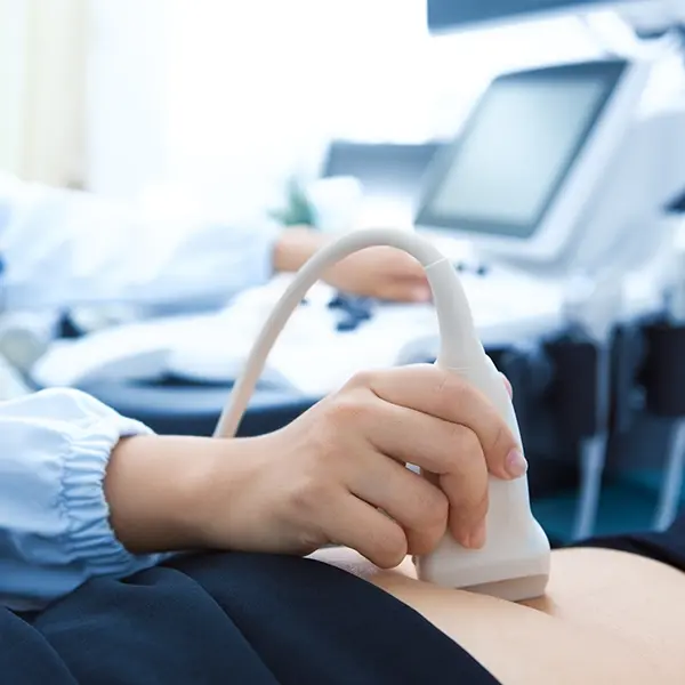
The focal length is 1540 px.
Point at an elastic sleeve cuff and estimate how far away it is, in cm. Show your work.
Location: (94, 502)
Edge pixels: (93, 425), (101, 574)
Apparent size = sqrt((101 - 93)**2 + (574 - 425)**2) = 149 px
Actual size ~ 7.9 cm
Distance = focal length * actual size / apparent size = 1540 * 7.9 / 149 = 81.7 cm
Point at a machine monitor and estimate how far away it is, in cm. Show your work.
Location: (531, 155)
Edge pixels: (442, 233), (634, 62)
Apparent size = sqrt((634 - 442)**2 + (233 - 62)**2) = 257 px
Actual size ~ 23.3 cm
Distance = focal length * actual size / apparent size = 1540 * 23.3 / 257 = 139.6 cm
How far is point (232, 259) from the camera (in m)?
1.40
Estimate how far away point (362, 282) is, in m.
1.27
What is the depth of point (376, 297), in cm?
126.7
